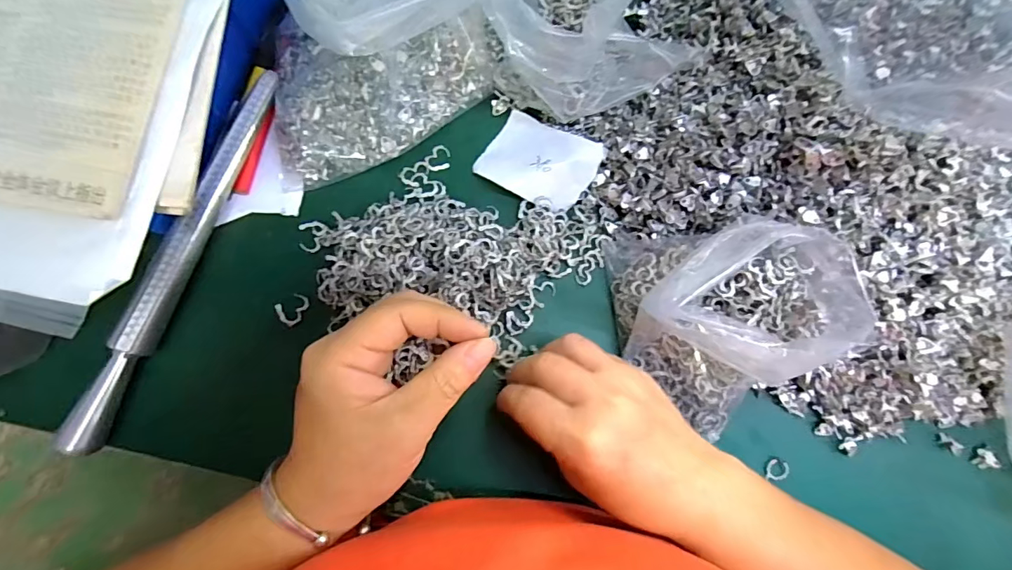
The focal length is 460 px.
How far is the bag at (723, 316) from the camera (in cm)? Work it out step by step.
Edge pixels: (615, 321), (876, 321)
Actual size ≈ 15.6 cm
Apparent size = 876 - 615 = 261 px
Depth = focal length * actual size / apparent size = 460 * 15.6 / 261 = 27.5 cm
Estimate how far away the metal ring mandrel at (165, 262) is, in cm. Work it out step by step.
Edge pixels: (278, 76), (72, 454)
Actual size ≈ 25.3 cm
Apparent size = sqrt((278 - 72)^2 + (454 - 76)^2) = 430 px
Depth = focal length * actual size / apparent size = 460 * 25.3 / 430 = 27.1 cm
